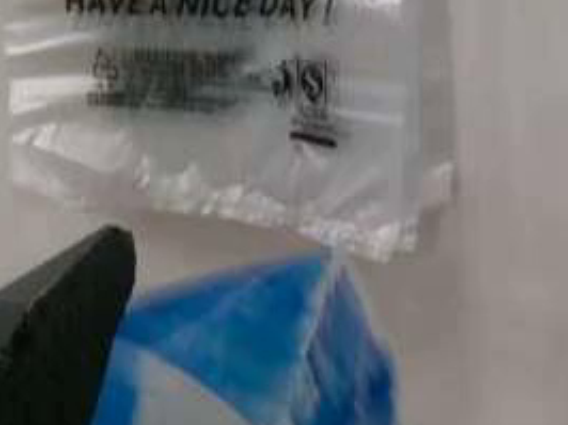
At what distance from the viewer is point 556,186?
45.7 centimetres

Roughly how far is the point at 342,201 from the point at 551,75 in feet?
0.488

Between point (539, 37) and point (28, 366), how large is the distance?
40.3 centimetres

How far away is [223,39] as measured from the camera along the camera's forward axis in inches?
18.93

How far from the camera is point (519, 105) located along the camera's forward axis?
44.8cm

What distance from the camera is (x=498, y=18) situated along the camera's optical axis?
1.424 ft

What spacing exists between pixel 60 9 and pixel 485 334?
0.355m

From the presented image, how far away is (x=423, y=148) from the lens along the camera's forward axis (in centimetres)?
43.5

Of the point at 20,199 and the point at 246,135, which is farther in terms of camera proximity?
the point at 20,199

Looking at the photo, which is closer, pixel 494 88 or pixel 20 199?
pixel 494 88

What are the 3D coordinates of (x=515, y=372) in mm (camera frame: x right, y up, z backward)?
(178, -92, -516)

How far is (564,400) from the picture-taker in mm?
511

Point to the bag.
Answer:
[246, 402]

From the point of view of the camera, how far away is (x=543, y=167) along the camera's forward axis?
0.456m

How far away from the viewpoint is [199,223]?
0.548 metres

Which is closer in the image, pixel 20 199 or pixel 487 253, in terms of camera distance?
pixel 487 253

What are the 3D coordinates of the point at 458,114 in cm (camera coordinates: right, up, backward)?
(11.8, 5.0, -46.0)

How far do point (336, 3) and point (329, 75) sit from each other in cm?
3.6
